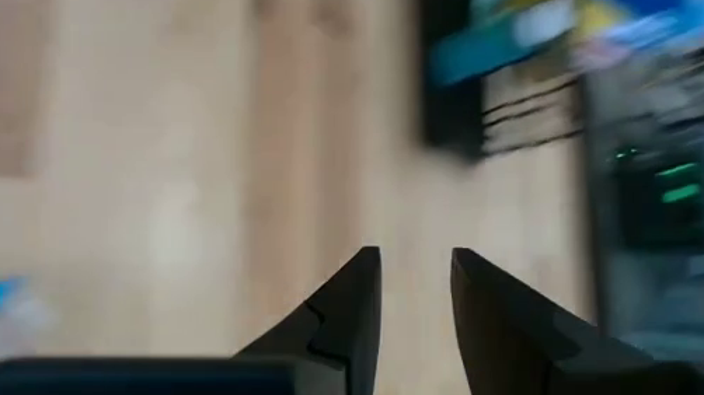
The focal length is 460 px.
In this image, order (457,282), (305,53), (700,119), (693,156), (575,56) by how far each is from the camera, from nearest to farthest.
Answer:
(457,282), (305,53), (575,56), (693,156), (700,119)

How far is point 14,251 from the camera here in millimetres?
179

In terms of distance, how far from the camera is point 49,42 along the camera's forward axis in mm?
194

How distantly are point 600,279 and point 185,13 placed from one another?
472 millimetres

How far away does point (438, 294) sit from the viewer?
33.4 cm

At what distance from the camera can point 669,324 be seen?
2.77 m

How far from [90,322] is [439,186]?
0.24 m

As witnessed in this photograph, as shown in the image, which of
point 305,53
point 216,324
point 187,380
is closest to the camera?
point 187,380

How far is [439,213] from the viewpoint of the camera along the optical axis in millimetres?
346

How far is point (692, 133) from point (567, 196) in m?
2.94

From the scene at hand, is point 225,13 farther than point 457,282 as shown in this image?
Yes

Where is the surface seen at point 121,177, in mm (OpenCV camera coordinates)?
(-102, -9, 206)

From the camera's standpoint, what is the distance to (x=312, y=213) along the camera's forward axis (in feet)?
0.89

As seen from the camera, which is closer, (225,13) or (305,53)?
(225,13)

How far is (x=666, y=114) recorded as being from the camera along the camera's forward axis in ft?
10.03

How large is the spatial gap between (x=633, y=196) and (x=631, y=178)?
110 millimetres

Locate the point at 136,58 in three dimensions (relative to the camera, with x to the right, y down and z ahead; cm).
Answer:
(-10.1, -6.6, 21.6)

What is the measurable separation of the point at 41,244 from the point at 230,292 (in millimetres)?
84

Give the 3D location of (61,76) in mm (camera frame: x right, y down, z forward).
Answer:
(-123, -51, 195)

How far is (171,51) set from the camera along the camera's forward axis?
0.23 meters

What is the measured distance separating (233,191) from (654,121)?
3657mm

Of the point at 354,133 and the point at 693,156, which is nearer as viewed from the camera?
the point at 354,133

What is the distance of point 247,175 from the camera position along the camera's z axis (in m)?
0.25
